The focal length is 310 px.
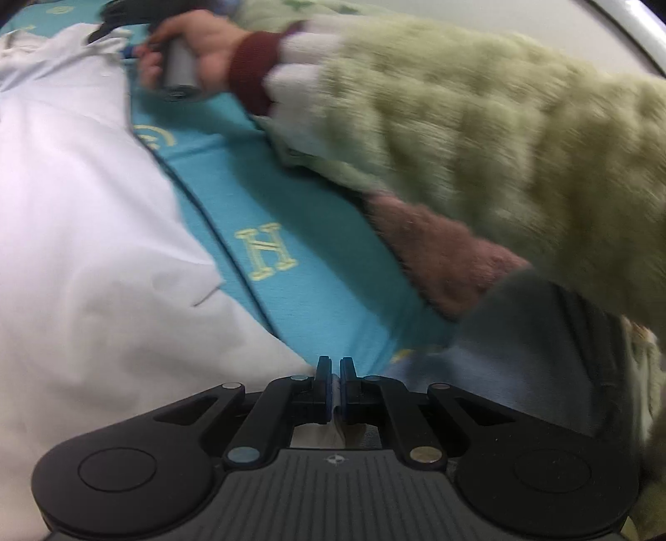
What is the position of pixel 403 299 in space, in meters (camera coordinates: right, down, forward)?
(0.063, 0.008, 0.287)

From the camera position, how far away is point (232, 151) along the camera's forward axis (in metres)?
0.254

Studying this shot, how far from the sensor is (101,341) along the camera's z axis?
10.8 centimetres

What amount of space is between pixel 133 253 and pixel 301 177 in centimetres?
19.4

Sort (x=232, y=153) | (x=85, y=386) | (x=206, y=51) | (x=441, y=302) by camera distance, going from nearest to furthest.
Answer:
1. (x=85, y=386)
2. (x=206, y=51)
3. (x=232, y=153)
4. (x=441, y=302)

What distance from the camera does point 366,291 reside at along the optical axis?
0.262 m

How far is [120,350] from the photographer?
4.43 inches

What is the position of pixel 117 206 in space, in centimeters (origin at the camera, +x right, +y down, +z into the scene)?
(-12.9, -4.9, 14.5)

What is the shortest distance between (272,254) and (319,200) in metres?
0.092

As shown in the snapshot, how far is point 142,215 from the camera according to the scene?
0.155 m

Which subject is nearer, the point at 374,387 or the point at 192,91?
the point at 374,387

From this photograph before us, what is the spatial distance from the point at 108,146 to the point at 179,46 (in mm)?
112

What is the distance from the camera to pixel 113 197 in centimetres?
14.6

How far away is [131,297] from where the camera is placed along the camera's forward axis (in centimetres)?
12.4

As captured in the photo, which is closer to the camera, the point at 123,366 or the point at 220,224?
the point at 123,366

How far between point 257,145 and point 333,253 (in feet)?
0.449

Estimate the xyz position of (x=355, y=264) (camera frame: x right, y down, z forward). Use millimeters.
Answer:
(17, -23, 271)

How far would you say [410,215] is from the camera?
310 millimetres

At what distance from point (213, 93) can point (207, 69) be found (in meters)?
0.024

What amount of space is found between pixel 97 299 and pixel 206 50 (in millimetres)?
217

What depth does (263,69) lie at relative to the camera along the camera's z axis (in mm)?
172

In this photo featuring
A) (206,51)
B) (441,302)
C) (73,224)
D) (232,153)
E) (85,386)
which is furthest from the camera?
(441,302)

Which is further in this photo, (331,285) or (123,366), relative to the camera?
(331,285)
